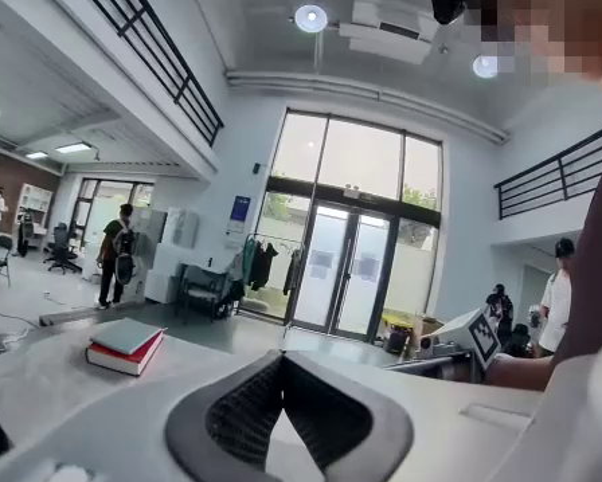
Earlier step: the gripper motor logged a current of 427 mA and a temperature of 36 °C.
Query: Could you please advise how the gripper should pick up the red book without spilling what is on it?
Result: Please lift the smaller book off the top first, then grip the red one firmly by its edges.
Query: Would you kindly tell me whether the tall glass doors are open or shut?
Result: They appear shut.
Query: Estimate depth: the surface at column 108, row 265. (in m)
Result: 2.12 m
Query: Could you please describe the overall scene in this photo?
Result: This is a bright indoor space with a high ceiling, railed upper levels and tall glass doors in the far wall. Several people are around the room, and clothes hang on a rack near the doors. In the foreground, dark gripper fingers point towards a pale tabletop with two stacked books on it.
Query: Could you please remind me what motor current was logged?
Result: It was 427 mA.
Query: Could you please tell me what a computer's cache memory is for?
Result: It keeps frequently used data close to the processor so that it can be reached more quickly.
